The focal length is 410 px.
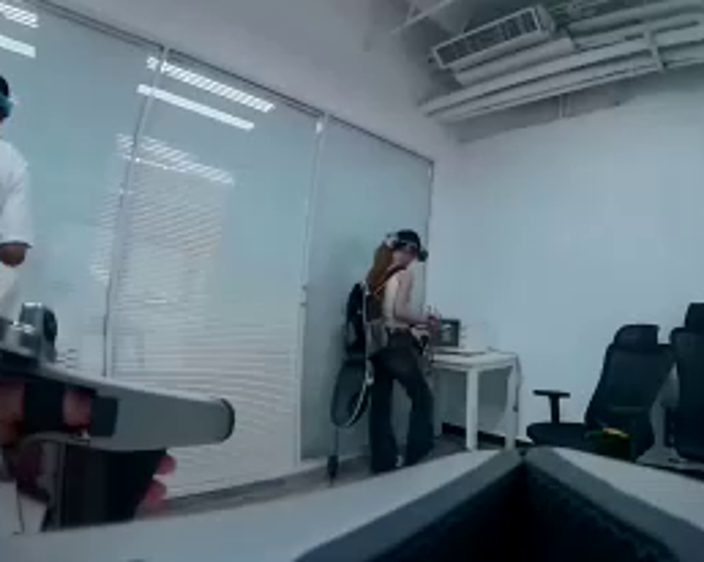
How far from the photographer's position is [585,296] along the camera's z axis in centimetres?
245.8

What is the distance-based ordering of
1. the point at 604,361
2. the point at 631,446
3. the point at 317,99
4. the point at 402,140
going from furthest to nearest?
the point at 402,140
the point at 317,99
the point at 604,361
the point at 631,446

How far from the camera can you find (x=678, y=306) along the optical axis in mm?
1940

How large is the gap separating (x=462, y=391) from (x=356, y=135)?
2.18 metres

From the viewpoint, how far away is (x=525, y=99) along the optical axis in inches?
106.59

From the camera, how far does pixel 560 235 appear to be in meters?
2.65

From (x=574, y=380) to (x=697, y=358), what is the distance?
0.89 meters

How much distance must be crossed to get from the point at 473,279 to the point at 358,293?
994 millimetres

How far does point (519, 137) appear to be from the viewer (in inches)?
119.15

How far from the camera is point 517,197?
299.1cm

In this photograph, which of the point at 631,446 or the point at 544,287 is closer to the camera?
the point at 631,446

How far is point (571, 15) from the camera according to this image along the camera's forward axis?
216.6 centimetres

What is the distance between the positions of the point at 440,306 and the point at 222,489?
2.11 m

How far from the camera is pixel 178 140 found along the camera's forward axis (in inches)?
97.94

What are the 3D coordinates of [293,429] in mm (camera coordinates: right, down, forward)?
(-425, 984, 2879)

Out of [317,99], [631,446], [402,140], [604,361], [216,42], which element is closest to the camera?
[631,446]

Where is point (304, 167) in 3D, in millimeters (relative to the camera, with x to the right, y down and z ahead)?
(-347, -760, 2908)

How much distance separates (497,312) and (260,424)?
1.84 metres

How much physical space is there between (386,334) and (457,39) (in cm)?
206.9

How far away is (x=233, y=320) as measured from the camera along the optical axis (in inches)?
106.08

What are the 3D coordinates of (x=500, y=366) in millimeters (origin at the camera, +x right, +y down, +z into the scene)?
(998, 621, 2748)

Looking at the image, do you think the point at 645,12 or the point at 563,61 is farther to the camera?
the point at 563,61

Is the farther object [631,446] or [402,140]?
[402,140]
